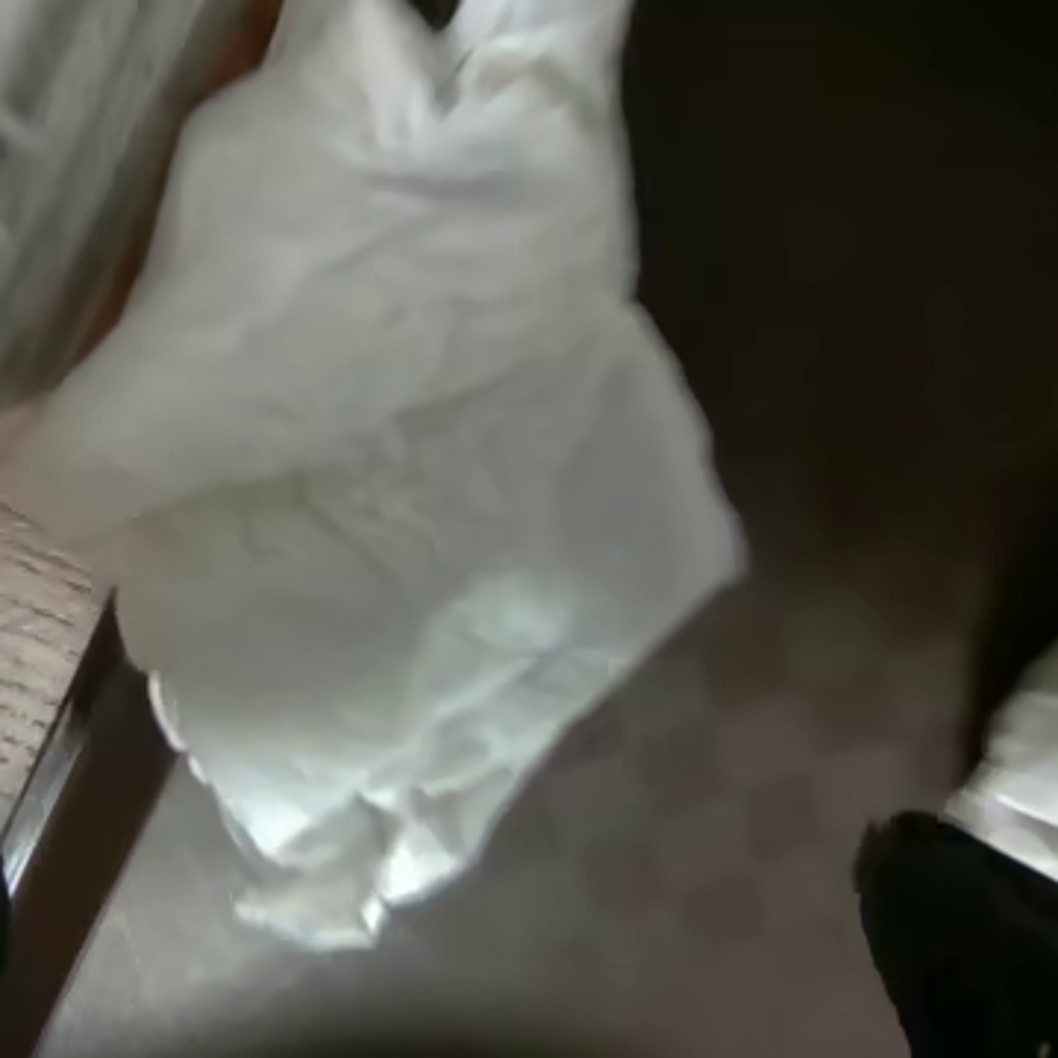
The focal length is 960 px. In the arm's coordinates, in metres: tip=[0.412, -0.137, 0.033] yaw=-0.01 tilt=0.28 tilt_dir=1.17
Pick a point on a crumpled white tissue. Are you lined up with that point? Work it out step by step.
Crumpled white tissue: pixel (395, 501)
Where the gripper would land: (410, 833)
Error right in the picture ≈ -0.001 m
Error up in the picture ≈ 0.036 m
Picture right, in the arm's axes = (cos(yaw), sin(yaw)) = (cos(-0.01), sin(-0.01)) = (1.000, -0.010)
Picture up, in the arm's axes = (-sin(yaw), cos(yaw)) = (0.010, 1.000)
Move = error right × picture right + error up × picture up = -0.001 × (1.000, -0.010) + 0.036 × (0.010, 1.000) = (-0.001, 0.036) m
Goal = tip + move = (0.412, -0.137) + (-0.001, 0.036) = (0.411, -0.101) m
Distance to move = √((-0.001)² + 0.036²) = 0.036 m
Lined up (within 0.02 m)? 0.036 ≥ 0.02, so no
